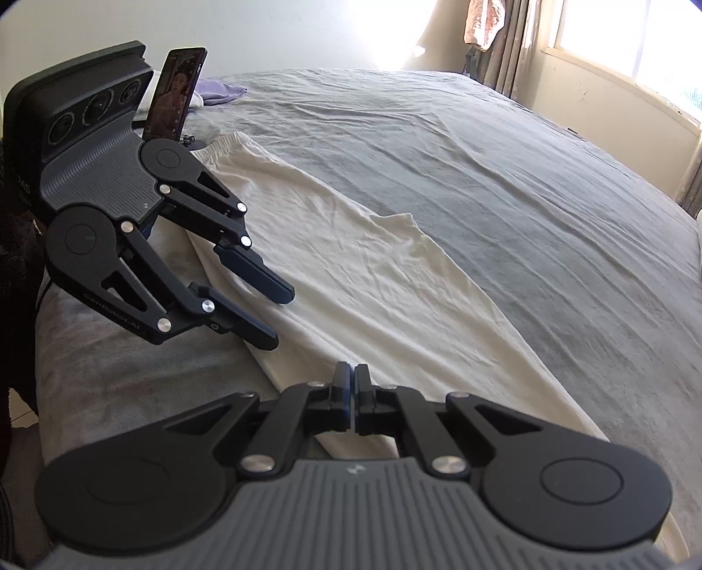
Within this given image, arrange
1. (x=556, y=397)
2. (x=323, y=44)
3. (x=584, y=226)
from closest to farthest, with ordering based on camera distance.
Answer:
(x=556, y=397) < (x=584, y=226) < (x=323, y=44)

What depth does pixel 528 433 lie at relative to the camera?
2.39 inches

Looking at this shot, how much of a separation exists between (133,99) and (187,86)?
0.289m

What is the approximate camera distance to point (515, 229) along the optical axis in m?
0.350

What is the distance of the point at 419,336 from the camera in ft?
0.715

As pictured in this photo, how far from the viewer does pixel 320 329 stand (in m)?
0.212

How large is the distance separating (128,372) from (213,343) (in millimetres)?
62

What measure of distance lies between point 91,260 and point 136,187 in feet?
0.186

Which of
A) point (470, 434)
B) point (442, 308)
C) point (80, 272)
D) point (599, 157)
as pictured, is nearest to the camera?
point (470, 434)

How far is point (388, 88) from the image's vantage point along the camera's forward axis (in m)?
0.887

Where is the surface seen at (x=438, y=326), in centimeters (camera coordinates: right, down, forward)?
(6.0, 2.5, 22.6)

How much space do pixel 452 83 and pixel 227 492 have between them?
1591 mm

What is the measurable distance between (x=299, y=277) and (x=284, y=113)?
0.478 m

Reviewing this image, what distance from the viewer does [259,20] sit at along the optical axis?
1180mm

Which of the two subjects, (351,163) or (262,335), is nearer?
(262,335)

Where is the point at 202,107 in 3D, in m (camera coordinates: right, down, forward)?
(-0.335, -0.406, 0.580)

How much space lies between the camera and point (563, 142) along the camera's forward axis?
83.1 cm

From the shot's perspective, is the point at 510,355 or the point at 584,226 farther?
the point at 584,226

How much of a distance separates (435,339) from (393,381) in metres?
0.046

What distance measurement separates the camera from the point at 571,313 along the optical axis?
0.259 m

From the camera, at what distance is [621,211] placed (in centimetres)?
49.9

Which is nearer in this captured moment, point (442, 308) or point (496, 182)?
point (442, 308)

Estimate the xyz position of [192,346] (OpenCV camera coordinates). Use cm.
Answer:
(-10.5, 3.6, 19.2)
